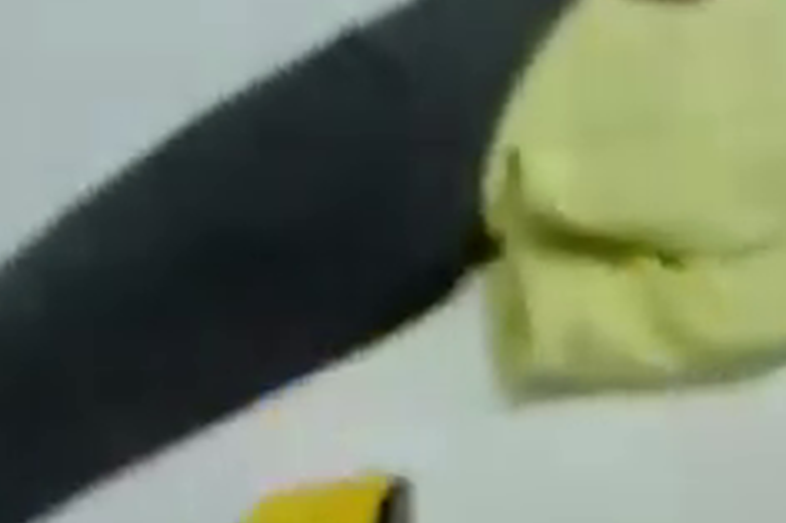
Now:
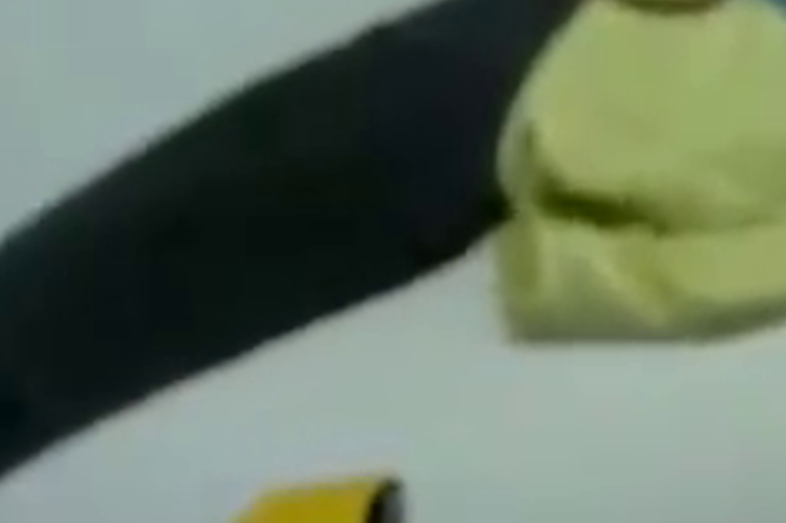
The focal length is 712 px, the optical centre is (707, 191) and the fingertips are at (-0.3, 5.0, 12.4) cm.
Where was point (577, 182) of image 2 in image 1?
[573, 210]
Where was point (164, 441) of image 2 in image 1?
[147, 512]
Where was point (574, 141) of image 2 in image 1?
[570, 159]
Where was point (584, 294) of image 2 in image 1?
[584, 342]
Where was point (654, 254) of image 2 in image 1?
[662, 289]
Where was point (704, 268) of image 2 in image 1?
[719, 300]
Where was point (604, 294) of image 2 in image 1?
[607, 341]
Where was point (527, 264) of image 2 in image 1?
[520, 311]
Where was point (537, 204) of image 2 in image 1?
[529, 239]
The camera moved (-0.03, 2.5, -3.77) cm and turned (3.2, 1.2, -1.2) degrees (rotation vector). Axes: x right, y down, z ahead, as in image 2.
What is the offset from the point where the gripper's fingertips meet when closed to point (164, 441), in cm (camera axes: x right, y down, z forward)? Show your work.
Same point in image 1: (147, 512)
Lens distortion: too large to triangulate
Depth ~ 18.3 cm
Right of the camera ~ -19.0 cm
Down from the camera ~ 8.7 cm
From the fingertips = (right, down, depth) - fingertips = (-19.0, 8.7, 18.3) - (-0.3, 5.0, 12.4) = (-18.7, 3.7, 5.9) cm
Between the fingers? no
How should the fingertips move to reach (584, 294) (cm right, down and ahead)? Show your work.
Same point in image 1: (584, 342)
Lens distortion: small
Without the rotation = (584, 342) rotated by (-3.2, -1.2, 1.2) degrees = (563, 382)
Shift in y = 382 - 294 = 88 px
Pixels from centre = 382 - 191 = 191 px
Depth = (focal length * move down - pixels from centre * move ahead) / shift = (712 * 2.5 - 191 * (-3.77)) / 88 = (1780 - (-720.07)) / 88 = 2500.07 / 88 = 28.4 cm
Right of the camera = (x - centre x) * depth / focal length = (584 - 707) * 28.4 / 712 = -4.9 cm
Down from the camera = (y - centre y) * depth / focal length = (294 - 191) * 28.4 / 712 = 4.1 cm
From the fingertips = (right, down, depth) - fingertips = (-4.9, 4.1, 28.4) - (-0.3, 5.0, 12.4) = (-4.6, -0.9, 16.0) cm
Between the fingers? no
